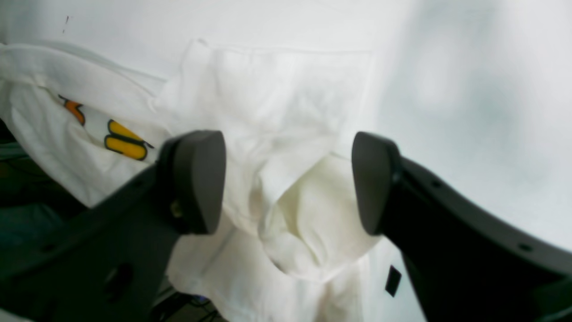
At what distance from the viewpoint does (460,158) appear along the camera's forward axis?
7.98 inches

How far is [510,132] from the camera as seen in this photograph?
0.191 m

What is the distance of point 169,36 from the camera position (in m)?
0.270

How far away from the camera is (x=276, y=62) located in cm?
22.4

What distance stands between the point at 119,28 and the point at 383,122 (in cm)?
32.0

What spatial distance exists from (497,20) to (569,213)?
15.8 centimetres

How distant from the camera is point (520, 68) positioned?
0.186m

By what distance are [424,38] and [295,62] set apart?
11.1 centimetres

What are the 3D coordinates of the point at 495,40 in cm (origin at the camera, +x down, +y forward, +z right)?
(-9.5, 19.0, 16.4)

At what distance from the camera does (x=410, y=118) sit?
0.213 meters

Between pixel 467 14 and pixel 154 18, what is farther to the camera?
pixel 154 18

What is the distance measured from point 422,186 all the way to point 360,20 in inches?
7.87

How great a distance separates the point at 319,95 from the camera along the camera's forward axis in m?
0.223

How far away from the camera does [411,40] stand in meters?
0.208

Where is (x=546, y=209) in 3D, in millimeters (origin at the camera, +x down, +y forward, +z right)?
(37, 186, 200)

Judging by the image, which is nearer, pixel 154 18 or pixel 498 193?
pixel 498 193

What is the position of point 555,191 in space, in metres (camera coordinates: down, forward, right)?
(0.023, 0.183, 0.205)

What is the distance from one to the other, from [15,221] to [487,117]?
1.206 meters

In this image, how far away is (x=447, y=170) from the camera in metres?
0.206

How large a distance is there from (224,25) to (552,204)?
1.070 ft
